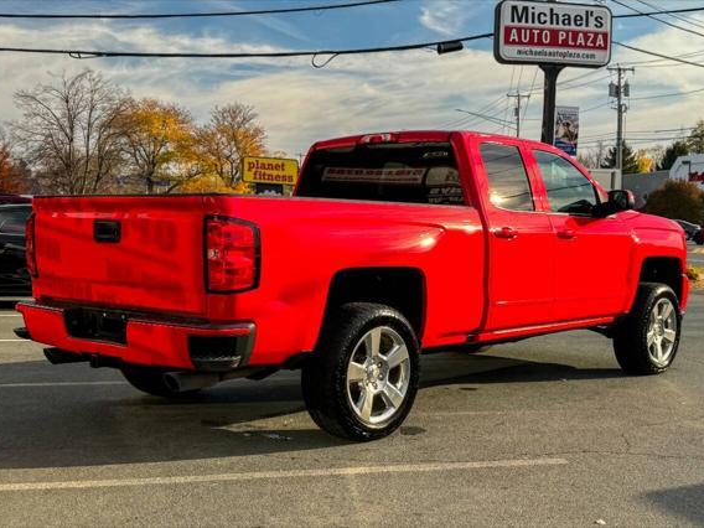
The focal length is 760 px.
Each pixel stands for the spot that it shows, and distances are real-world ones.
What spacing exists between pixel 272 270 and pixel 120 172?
51533 millimetres

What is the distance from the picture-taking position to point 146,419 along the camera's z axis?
5.17m

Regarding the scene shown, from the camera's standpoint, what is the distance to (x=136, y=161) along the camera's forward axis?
65.0 m

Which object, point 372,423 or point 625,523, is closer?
point 625,523

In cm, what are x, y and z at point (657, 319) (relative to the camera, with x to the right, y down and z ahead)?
(281, 51, 697)

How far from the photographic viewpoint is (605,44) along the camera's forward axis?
1932 centimetres

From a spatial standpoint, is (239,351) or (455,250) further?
(455,250)

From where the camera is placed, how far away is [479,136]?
5.64m

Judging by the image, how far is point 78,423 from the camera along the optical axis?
5049 mm

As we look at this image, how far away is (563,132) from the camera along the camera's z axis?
20988mm

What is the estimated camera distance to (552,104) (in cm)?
1859

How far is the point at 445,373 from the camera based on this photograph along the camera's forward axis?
22.7 ft

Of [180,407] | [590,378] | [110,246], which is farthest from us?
[590,378]

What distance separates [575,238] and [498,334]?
3.70ft

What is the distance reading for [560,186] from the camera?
6.26m

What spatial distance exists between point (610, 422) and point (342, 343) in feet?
7.00

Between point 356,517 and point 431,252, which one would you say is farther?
point 431,252

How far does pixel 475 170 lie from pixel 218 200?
7.47 ft

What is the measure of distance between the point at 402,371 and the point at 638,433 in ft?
5.39

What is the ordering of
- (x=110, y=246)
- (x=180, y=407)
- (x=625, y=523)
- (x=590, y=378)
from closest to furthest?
(x=625, y=523)
(x=110, y=246)
(x=180, y=407)
(x=590, y=378)

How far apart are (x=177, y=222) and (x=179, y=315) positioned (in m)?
0.50

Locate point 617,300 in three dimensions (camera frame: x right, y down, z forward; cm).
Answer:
(230, 32, 654)

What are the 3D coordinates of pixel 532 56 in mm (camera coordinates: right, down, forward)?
(4533, -5218, 19015)
